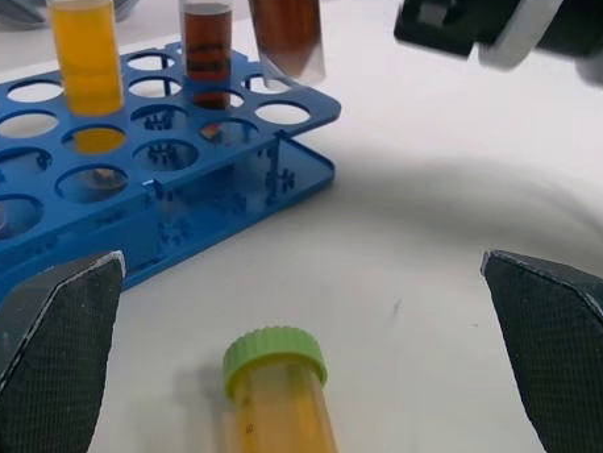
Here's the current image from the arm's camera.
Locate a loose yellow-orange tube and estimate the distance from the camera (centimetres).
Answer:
(282,440), 14 centimetres
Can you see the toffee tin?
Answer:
no
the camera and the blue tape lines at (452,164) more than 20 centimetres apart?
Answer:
not in the image
